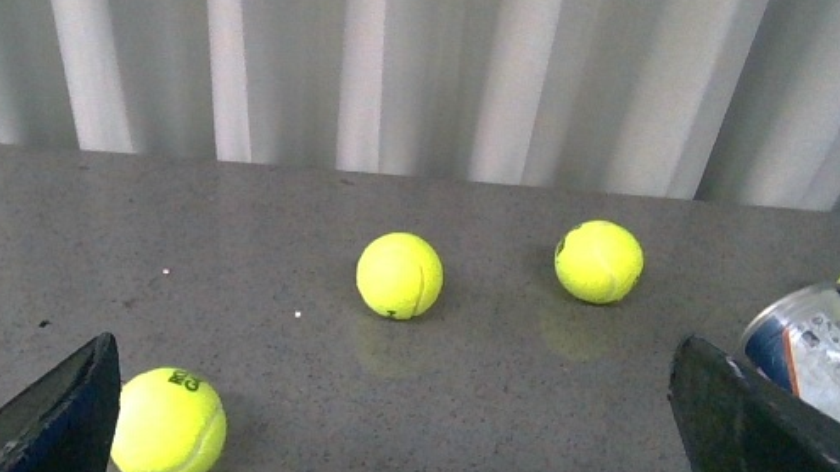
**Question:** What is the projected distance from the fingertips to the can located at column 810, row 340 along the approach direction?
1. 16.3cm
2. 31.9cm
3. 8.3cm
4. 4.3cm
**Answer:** 1

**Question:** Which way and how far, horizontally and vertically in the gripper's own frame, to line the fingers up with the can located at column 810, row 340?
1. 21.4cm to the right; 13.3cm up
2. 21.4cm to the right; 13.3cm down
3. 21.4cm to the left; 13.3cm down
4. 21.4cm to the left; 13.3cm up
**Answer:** 2

